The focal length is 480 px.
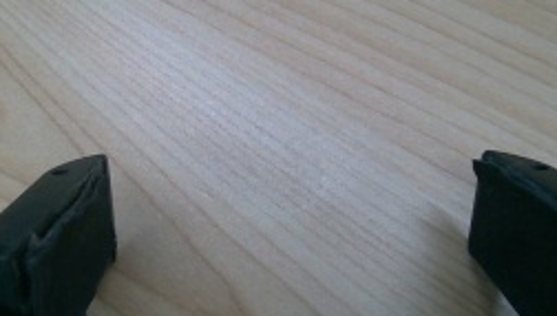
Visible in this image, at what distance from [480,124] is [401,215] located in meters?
0.033

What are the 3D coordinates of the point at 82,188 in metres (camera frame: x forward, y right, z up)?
(0.076, -0.032, -0.005)

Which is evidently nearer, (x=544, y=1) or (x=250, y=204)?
(x=250, y=204)

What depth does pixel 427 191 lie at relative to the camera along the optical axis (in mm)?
114

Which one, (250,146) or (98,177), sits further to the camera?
(250,146)

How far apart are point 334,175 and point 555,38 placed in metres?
0.077

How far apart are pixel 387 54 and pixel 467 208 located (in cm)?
4.6

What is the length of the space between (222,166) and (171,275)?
0.028 meters

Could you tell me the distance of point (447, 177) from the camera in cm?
11.6

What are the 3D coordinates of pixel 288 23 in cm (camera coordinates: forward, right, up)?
(13.5, 0.3, 3.8)

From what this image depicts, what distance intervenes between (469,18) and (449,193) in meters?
0.056

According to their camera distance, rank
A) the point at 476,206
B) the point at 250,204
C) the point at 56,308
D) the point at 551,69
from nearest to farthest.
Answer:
the point at 56,308
the point at 476,206
the point at 250,204
the point at 551,69

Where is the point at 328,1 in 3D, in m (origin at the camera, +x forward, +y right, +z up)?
(0.140, 0.014, 0.046)

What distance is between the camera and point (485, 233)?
0.089 meters

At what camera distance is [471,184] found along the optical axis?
11.5cm

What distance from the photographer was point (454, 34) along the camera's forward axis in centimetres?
13.6

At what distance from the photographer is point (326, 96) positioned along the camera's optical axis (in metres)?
0.125

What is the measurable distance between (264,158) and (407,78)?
4.5cm

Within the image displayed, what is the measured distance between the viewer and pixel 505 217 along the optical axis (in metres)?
0.082

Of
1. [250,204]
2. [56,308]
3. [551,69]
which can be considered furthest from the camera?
[551,69]

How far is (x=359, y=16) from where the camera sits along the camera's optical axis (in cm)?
13.7

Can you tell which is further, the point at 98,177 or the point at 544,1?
the point at 544,1

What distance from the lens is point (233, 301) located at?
0.101 meters
